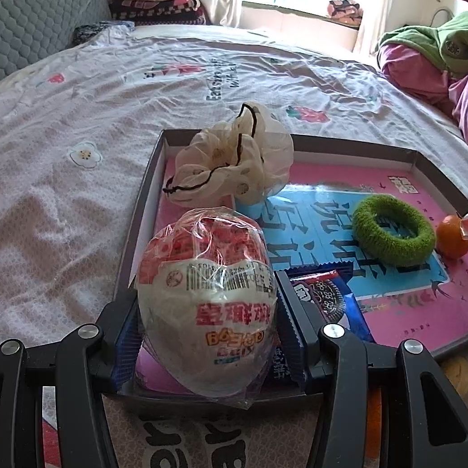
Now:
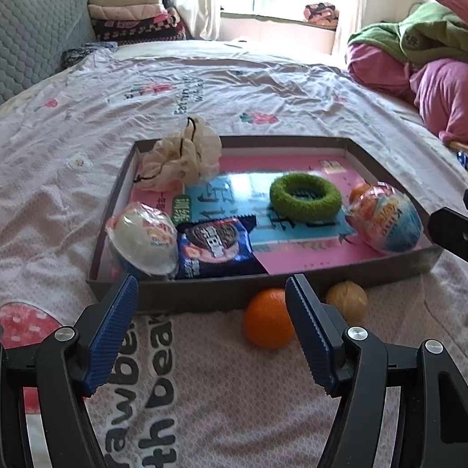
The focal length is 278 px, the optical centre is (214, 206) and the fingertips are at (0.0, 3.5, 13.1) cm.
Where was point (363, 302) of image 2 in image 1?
out of view
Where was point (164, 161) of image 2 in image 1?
[212, 164]
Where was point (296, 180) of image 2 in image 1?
[379, 204]
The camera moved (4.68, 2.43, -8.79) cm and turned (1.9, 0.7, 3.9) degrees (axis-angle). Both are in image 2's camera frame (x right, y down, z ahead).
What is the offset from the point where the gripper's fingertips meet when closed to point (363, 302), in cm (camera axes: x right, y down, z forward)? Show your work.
Same point in image 1: out of view, so can't triangulate
Depth ≈ 16.4 cm
Right of the camera ≈ 10.4 cm
Down from the camera ≈ 6.7 cm
Offset = (right, down, depth) − fingertips = (10.4, 6.7, 16.4) − (0.0, 3.5, 13.1) = (10.4, 3.2, 3.3) cm
Between the fingers? no
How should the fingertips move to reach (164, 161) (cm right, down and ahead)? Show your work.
Same point in image 1: (212, 164)
Lens distortion: small
With the camera's turn undone = (212, 164) rotated by (-1.9, -0.7, -3.9) degrees = (206, 174)
Parallax in x = 206 − 164 = 42 px
Pixels from centre = 206 − 214 = -8 px
Depth = (focal length × move right − pixels from centre × move ahead) ÷ parallax = (278 × 4.68 − (-8) × (-8.79)) ÷ 42 = (1301.04 − 70.32) ÷ 42 = 1230.72 ÷ 42 = 29.3 cm
Right of the camera = (x − centre x) × depth ÷ focal length = (164 − 214) × 29.3 ÷ 278 = -5.3 cm
Down from the camera = (y − centre y) × depth ÷ focal length = (161 − 206) × 29.3 ÷ 278 = -4.7 cm
Offset = (right, down, depth) − fingertips = (-5.3, -4.7, 29.3) − (0.0, 3.5, 13.1) = (-5.3, -8.2, 16.2) cm
Between the fingers? no
